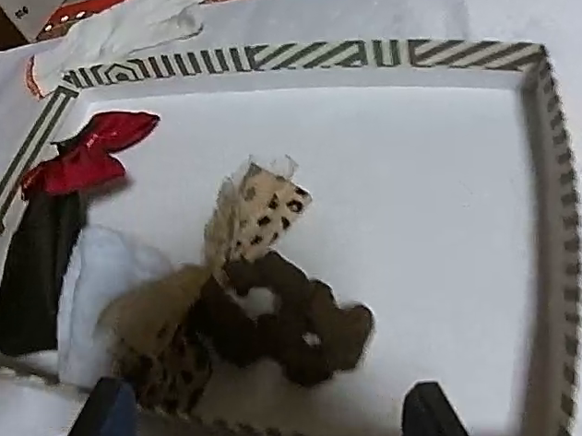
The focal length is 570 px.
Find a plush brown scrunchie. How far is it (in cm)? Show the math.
Position in the image: (316, 337)
Opposite edges: (260, 359), (309, 278)
Span in the image = sqrt((309 - 260)**2 + (359 - 278)**2) = 95 px
Real span ~ 4.3 cm
Depth = focal length * real span / span in the image = 570 * 4.3 / 95 = 25.8 cm
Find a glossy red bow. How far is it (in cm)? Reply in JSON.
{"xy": [81, 167], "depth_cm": 30.5}
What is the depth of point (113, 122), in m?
0.367
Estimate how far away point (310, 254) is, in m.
0.286
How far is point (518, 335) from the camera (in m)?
0.231
